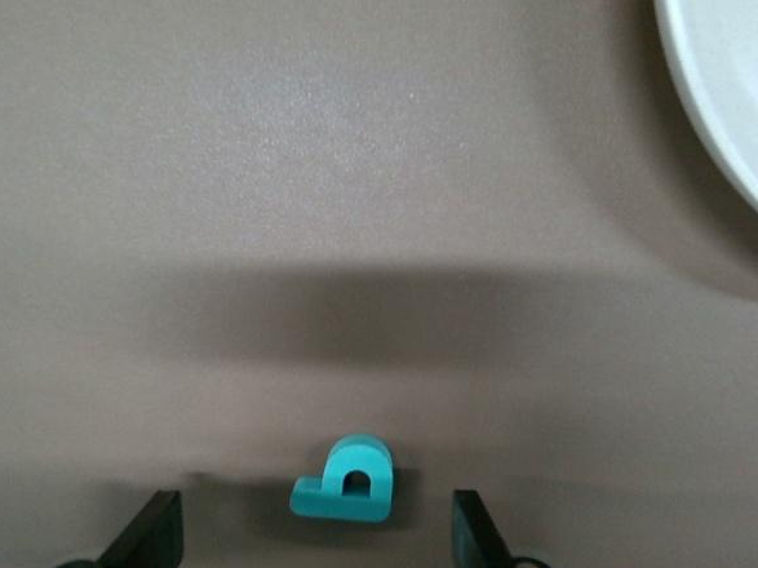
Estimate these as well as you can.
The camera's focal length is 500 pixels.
> which way to nudge the arm for the plate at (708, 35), left or right
Reply in plain English.
Right, judging by the image.
> In the wrist image, what vertical offset does the plate have from the end effector's pointing axis (m)? Reply in plain English.
A correction of 0.137 meters up.
